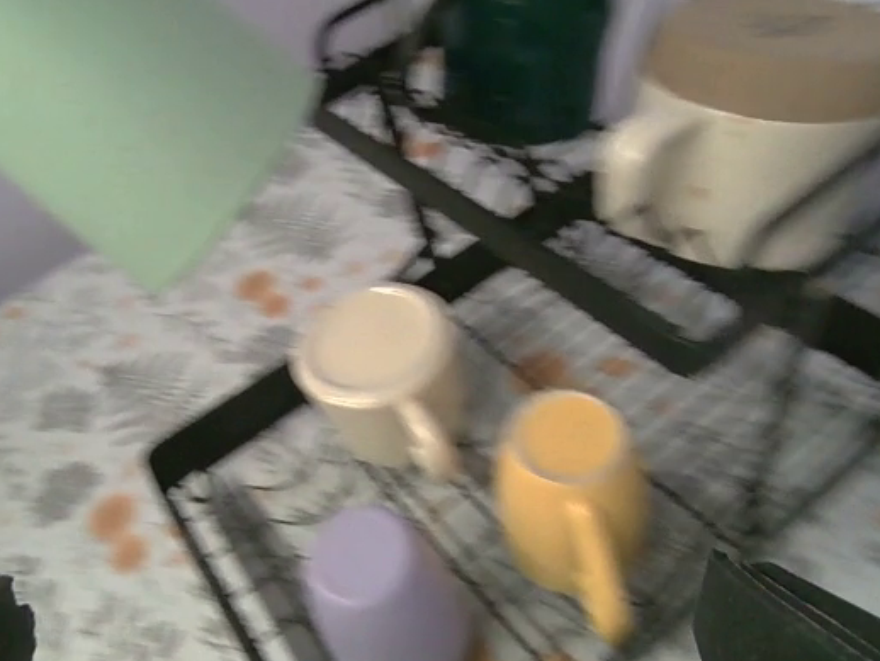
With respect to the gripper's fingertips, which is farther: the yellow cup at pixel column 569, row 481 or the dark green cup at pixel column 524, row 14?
dark green cup

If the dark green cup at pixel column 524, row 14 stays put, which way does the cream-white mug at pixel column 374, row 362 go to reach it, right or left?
right

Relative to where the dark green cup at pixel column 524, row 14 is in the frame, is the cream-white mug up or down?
down

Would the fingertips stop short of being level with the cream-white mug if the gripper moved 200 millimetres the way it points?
Yes.

